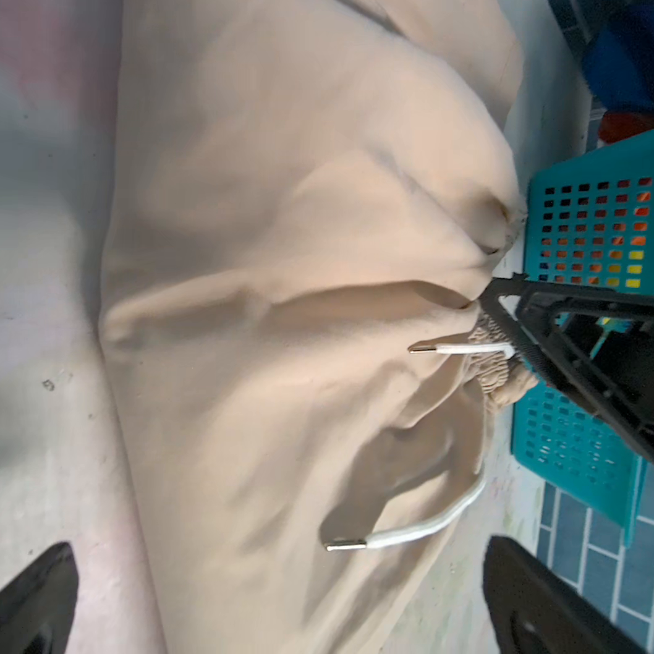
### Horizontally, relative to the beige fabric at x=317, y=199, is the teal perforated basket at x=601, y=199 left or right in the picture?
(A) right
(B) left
(A) right

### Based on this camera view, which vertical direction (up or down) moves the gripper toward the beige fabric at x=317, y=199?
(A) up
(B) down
(A) up

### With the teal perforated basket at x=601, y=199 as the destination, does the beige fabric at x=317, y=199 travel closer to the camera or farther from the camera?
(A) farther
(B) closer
(A) farther

